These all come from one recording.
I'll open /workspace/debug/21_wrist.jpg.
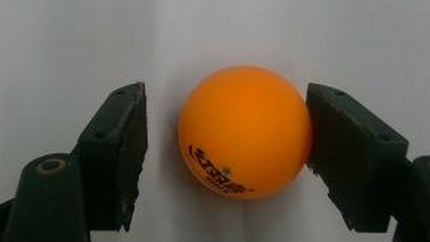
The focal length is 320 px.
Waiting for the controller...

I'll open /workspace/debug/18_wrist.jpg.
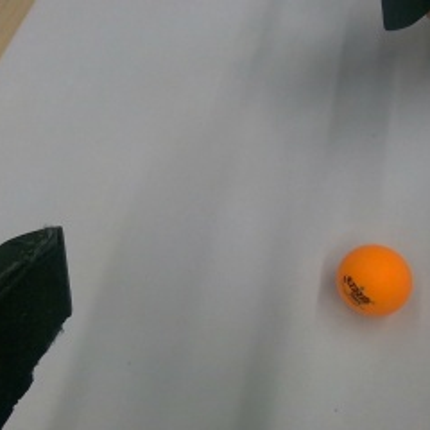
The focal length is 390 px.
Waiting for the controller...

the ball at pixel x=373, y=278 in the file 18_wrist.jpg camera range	205 millimeters
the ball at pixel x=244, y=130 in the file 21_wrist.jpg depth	84 millimeters
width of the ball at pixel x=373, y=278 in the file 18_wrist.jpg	37 millimeters
